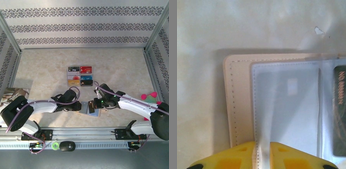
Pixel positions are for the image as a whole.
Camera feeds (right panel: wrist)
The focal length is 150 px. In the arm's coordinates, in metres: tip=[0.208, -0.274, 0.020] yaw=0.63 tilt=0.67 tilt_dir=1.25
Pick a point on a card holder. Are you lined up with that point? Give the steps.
Card holder: pixel (241, 100)
Going straight down, the gripper lands at: (258, 146)
Gap right in the image ≈ -0.013 m
Gap up in the image ≈ 0.030 m
Image right, in the arm's axes = (cos(yaw), sin(yaw)) = (cos(0.63), sin(0.63)) = (0.808, 0.589)
Image up, in the arm's axes = (-sin(yaw), cos(yaw)) = (-0.589, 0.808)
Move = gap right × image right + gap up × image up = -0.013 × (0.808, 0.589) + 0.030 × (-0.589, 0.808) = (-0.028, 0.017) m
Goal = tip + move = (0.208, -0.274) + (-0.028, 0.017) = (0.180, -0.257) m
Distance to move = √((-0.028)² + 0.017²) = 0.033 m
Lined up (within 0.02 m)? 0.033 ≥ 0.02, so no
